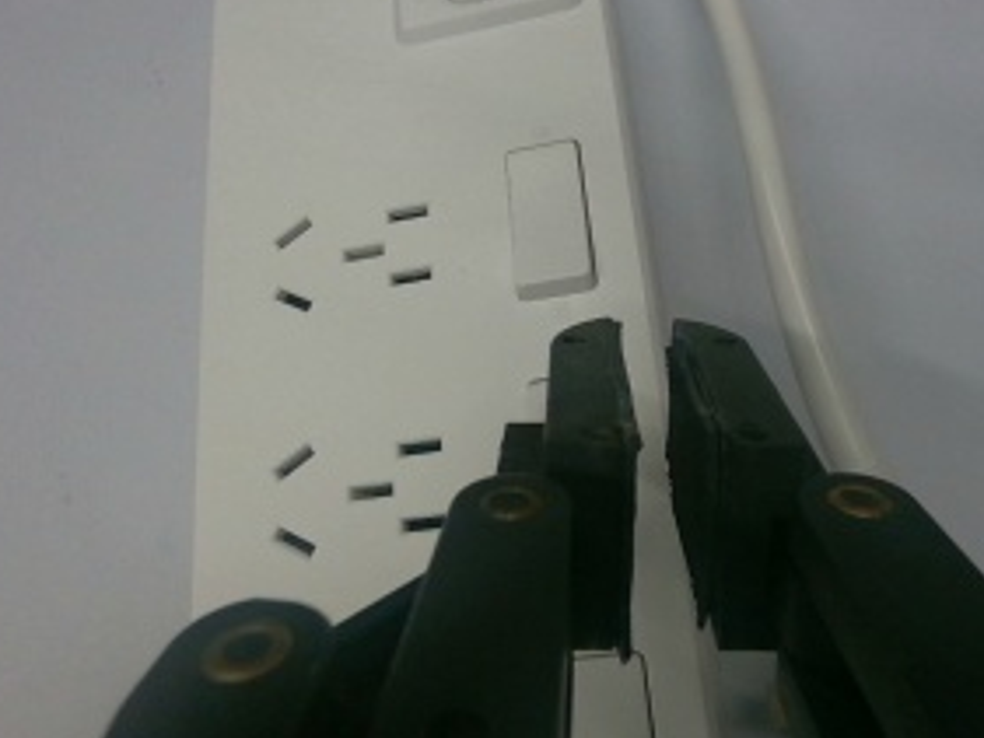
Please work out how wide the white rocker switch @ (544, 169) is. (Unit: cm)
It's about 1.3 centimeters across.
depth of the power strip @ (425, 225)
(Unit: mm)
That's 141 millimeters.
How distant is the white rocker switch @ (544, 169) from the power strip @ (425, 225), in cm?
About 2.4 centimeters.
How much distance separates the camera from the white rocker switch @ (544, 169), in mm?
Its depth is about 139 millimeters.
